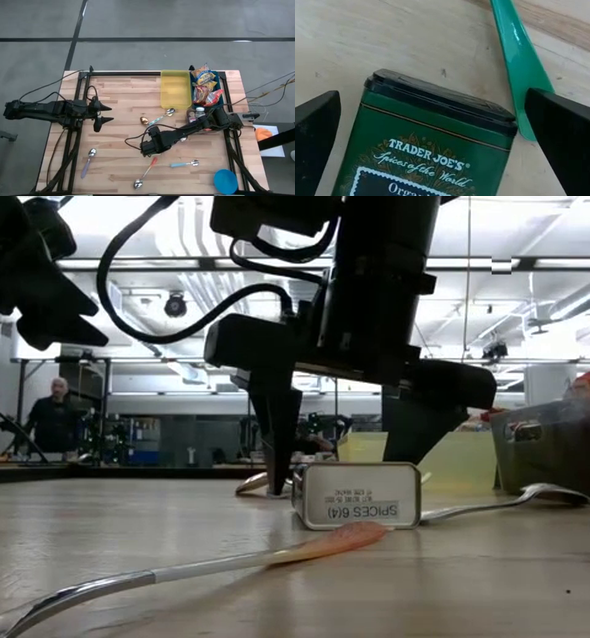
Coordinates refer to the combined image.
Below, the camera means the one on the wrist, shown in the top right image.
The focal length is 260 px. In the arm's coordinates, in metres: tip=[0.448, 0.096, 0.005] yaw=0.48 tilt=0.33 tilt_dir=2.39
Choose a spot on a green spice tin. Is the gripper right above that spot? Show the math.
Green spice tin: pixel (428, 152)
Where the gripper would land: (440, 104)
Gap right in the image ≈ -0.003 m
Gap up in the image ≈ -0.012 m
Image right, in the arm's axes = (cos(yaw), sin(yaw)) = (cos(0.48), sin(0.48)) = (0.887, 0.462)
Image up, in the arm's axes = (-sin(yaw), cos(yaw)) = (-0.462, 0.887)
Move = gap right × image right + gap up × image up = -0.003 × (0.887, 0.462) + (-0.012) × (-0.462, 0.887) = (0.003, -0.012) m
New position = tip + move = (0.448, 0.096) + (0.003, -0.012) = (0.451, 0.084) m
Length of the move = √(0.003² + (-0.012)²) = 0.012 m
Lined up (within 0.02 m)? 0.012 < 0.02, so yes
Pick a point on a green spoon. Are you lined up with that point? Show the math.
Green spoon: pixel (510, 38)
Where the gripper would land: (440, 104)
Gap right in the image ≈ 0.031 m
Gap up in the image ≈ 0.028 m
Image right, in the arm's axes = (cos(yaw), sin(yaw)) = (cos(0.48), sin(0.48)) = (0.887, 0.462)
Image up, in the arm's axes = (-sin(yaw), cos(yaw)) = (-0.462, 0.887)
Move = gap right × image right + gap up × image up = 0.031 × (0.887, 0.462) + 0.028 × (-0.462, 0.887) = (0.015, 0.039) m
New position = tip + move = (0.448, 0.096) + (0.015, 0.039) = (0.463, 0.135) m
Length of the move = √(0.015² + 0.039²) = 0.042 m
Lined up (within 0.02 m)? 0.042 ≥ 0.02, so no
